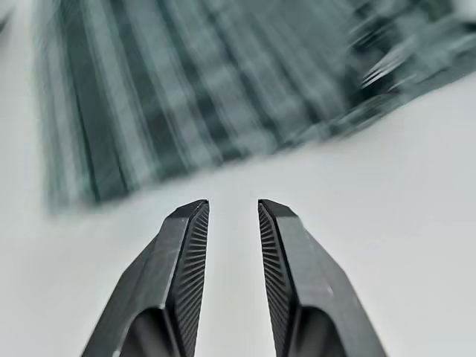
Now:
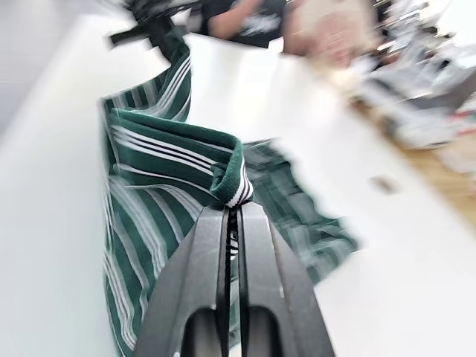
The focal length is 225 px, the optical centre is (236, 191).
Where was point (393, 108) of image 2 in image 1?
out of view
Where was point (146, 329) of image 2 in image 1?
on the gripper
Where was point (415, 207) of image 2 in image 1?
out of view
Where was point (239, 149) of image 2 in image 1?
moved
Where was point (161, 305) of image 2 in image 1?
on the gripper
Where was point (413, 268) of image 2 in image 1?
out of view
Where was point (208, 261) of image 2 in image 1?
on the gripper
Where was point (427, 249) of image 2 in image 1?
out of view
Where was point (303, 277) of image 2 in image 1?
on the gripper
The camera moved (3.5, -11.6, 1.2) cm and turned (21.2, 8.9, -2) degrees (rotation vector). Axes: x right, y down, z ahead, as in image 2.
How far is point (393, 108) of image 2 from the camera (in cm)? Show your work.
In image 1: out of view, so can't triangulate
Depth by eye ≈ 55.9 cm
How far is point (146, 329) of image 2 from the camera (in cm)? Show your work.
In image 1: it moves with the camera, so can't triangulate
Depth by eye ≈ 5.6 cm
